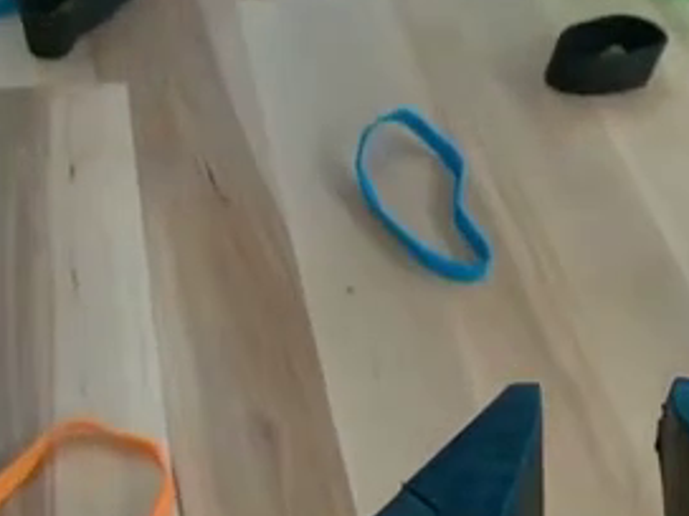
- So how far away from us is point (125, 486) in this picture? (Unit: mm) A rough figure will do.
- 229 millimetres
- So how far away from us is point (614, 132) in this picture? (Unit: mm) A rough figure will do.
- 325 millimetres
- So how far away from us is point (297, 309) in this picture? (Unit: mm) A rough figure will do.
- 265 millimetres
